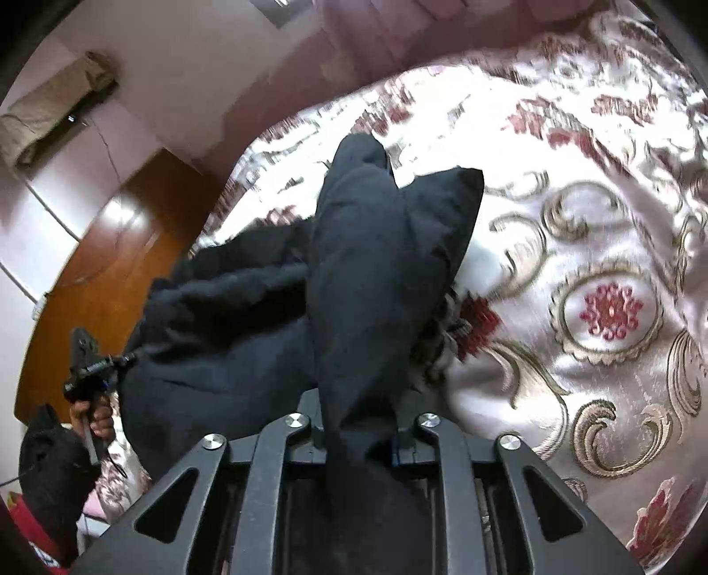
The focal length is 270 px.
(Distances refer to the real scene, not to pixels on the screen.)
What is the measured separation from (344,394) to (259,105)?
123.2cm

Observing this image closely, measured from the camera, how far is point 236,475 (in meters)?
0.061

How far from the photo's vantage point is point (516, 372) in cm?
10.8

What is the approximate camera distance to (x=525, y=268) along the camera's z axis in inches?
4.88

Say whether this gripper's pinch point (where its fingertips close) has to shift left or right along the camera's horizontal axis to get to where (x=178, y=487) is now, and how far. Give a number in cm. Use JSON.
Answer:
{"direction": "left", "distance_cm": 4.7}

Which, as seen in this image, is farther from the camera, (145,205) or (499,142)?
(145,205)

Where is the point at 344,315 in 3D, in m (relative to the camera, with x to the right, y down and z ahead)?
(-0.005, 0.006, 0.097)

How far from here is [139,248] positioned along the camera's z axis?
886 millimetres

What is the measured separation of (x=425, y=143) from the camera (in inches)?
9.92

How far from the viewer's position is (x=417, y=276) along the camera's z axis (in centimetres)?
10.7

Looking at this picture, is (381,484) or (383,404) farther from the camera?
(383,404)

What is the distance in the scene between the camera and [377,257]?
10.3 cm

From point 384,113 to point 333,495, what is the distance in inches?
16.82

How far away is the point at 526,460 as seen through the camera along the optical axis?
2.10 inches

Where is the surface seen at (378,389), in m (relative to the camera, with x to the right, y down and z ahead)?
(0.007, 0.030, 0.086)

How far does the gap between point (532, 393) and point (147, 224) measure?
54.79 inches

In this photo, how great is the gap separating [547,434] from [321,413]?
3.76 inches

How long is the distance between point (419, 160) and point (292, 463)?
27.8 cm

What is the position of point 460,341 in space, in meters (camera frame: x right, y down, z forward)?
(0.055, 0.023, 0.135)

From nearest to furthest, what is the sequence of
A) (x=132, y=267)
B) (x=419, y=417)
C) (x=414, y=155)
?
(x=419, y=417), (x=414, y=155), (x=132, y=267)

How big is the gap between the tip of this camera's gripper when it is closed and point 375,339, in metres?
0.043

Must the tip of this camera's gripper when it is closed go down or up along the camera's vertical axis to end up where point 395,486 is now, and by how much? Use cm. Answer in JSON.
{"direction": "down", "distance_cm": 1.9}

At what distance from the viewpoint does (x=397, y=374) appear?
9.1cm

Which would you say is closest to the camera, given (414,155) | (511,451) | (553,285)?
(511,451)

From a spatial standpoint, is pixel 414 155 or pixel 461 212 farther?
pixel 414 155

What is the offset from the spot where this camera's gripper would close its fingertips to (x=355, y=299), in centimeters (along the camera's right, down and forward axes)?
(-0.2, -3.6, -3.1)
